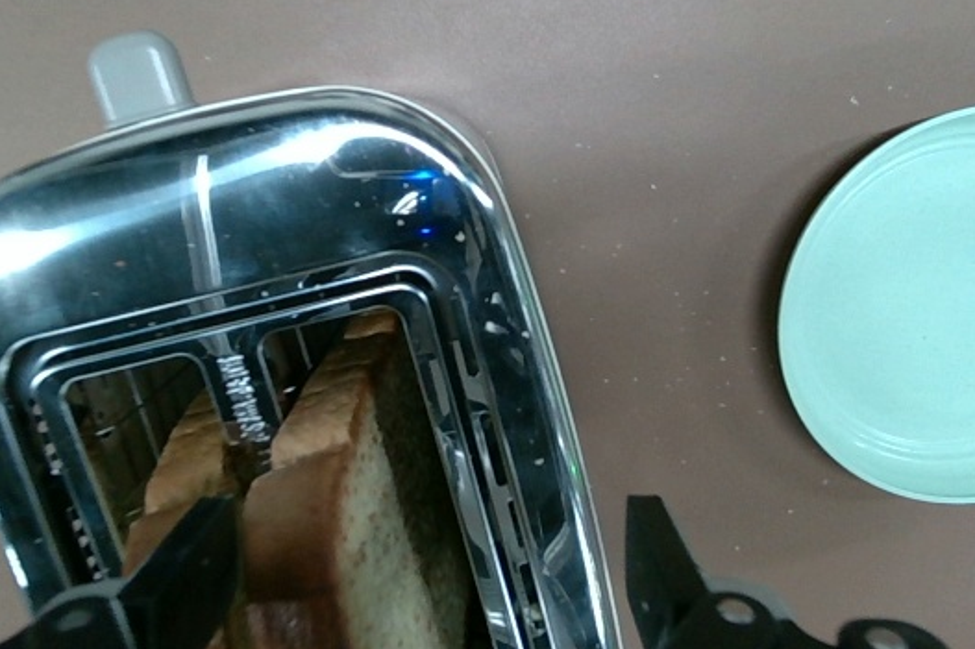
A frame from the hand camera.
Q: Does hugging the right side of the frame give less or more clearance from the blue plate near [922, 302] than hugging the left side? Return JSON.
A: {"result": "less"}
Q: After a vertical flip of this frame, where would the blue plate near [922, 302] appear: left or right? Return JSON.
A: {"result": "right"}
